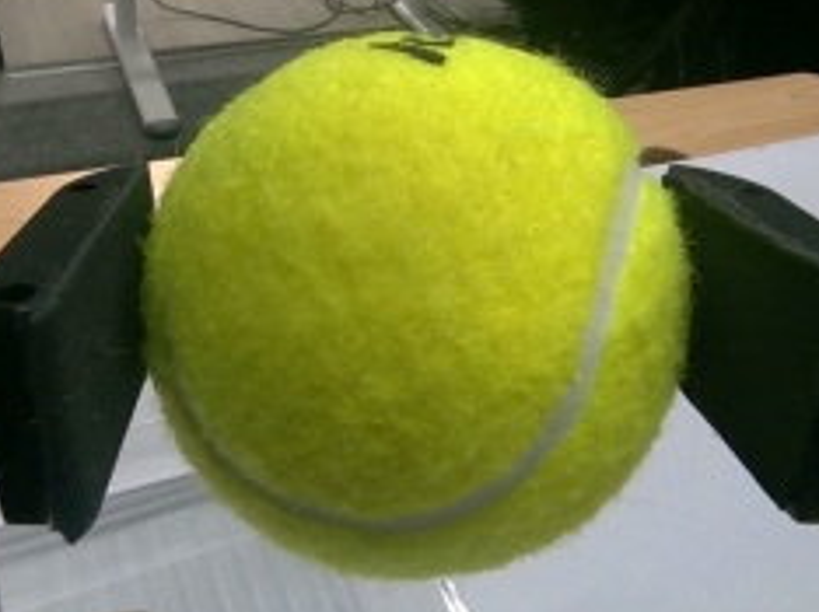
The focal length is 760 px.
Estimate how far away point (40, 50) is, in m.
1.778
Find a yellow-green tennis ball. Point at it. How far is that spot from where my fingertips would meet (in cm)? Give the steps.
Where the fingertips would meet: at (390, 250), depth: about 10.8 cm
Yellow-green tennis ball: at (414, 257), depth: about 6.0 cm
Forward = object depth - fingertip depth = 6.0 - 10.8 = -4.8 cm
Right of the fingertips: about 0.0 cm
Down from the fingertips: about 0.3 cm
Distance = sqrt(forward^2 + right^2 + down^2) = sqrt((-4.8)^2 + 0.0^2 + 0.3^2) = 4.8 cm
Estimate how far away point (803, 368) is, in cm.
7.9
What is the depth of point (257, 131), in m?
0.067
